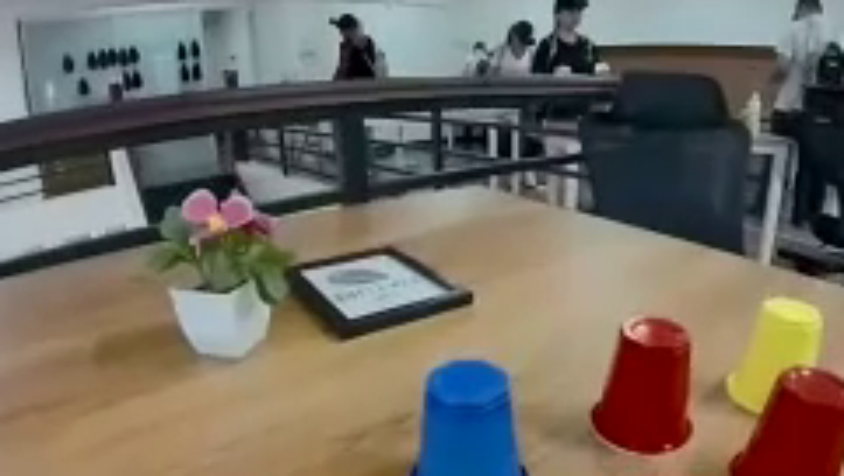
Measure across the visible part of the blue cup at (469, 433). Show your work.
Actual span ≈ 5.0 cm
Endpoints: (423, 442), (512, 426)
Apparent span = √((512 - 423)² + (442 - 426)²) = 90 px
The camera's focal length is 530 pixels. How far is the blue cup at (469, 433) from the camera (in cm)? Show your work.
Depth = focal length · actual span / apparent span = 530 · 5.0 / 90 = 29.4 cm
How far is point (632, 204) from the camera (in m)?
1.462
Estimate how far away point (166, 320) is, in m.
0.524
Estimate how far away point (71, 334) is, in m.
0.484
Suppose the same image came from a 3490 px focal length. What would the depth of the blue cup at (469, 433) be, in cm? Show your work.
Depth = focal length · actual span / apparent span = 3490 · 5.0 / 90 = 193.9 cm
